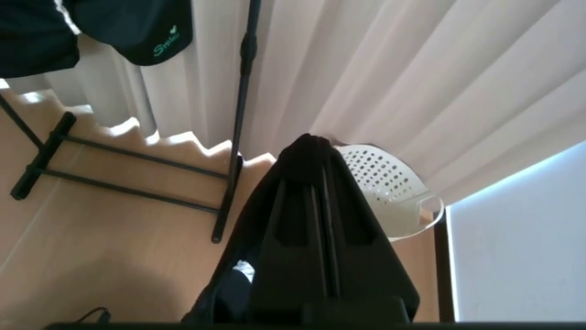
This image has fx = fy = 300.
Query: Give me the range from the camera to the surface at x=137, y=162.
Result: About 50.8 inches
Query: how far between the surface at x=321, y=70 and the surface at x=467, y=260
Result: About 39.0 inches
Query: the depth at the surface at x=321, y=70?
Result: About 35.7 inches
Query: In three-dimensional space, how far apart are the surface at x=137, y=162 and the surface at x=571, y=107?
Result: About 60.4 inches
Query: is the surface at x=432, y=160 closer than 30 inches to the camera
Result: No
